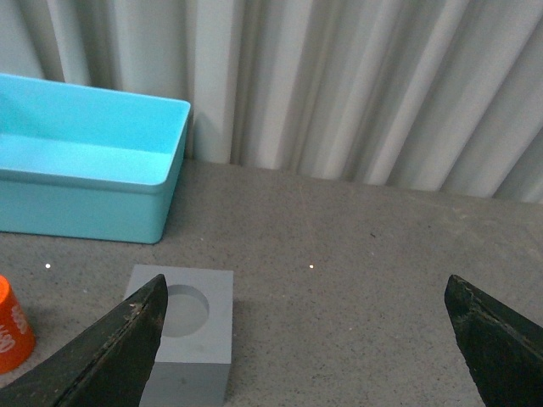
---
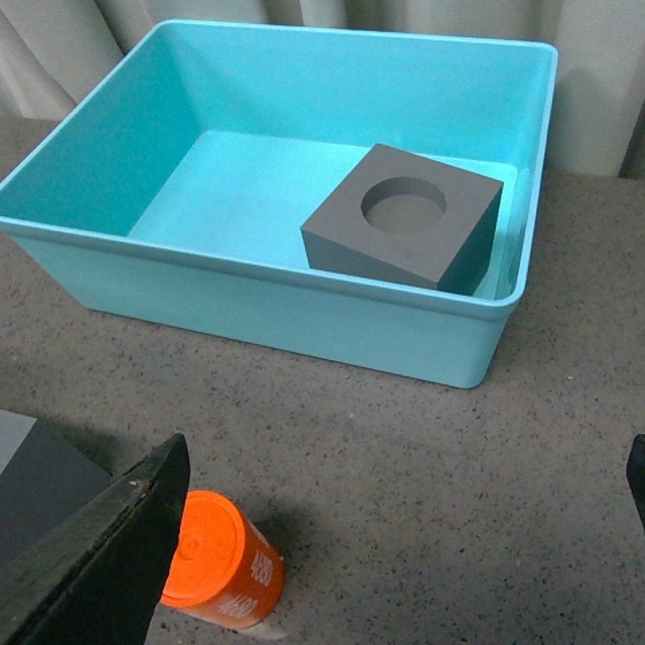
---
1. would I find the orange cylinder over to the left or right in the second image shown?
Left.
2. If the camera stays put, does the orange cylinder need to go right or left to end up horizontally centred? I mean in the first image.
Right.
